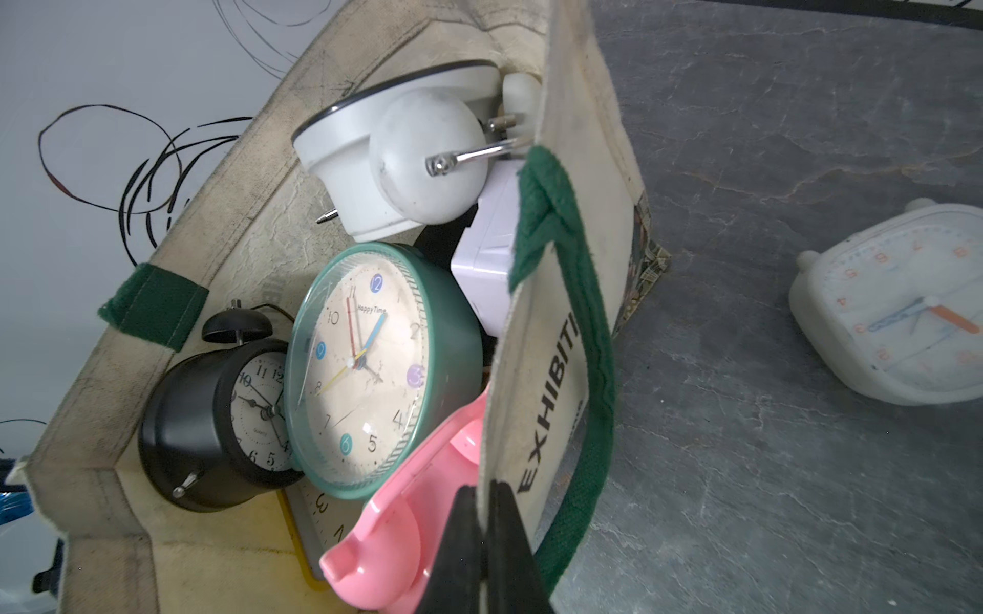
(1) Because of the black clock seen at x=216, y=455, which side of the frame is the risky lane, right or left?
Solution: Left.
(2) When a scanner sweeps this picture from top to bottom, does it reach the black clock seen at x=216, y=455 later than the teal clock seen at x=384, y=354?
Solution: Yes.
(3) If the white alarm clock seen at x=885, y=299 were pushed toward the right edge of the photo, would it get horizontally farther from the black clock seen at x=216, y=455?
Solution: Yes.
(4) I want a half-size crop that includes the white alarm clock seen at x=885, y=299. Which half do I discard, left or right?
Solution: Left.
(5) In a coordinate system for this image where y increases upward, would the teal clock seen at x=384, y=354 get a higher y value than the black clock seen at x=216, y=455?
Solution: Yes.
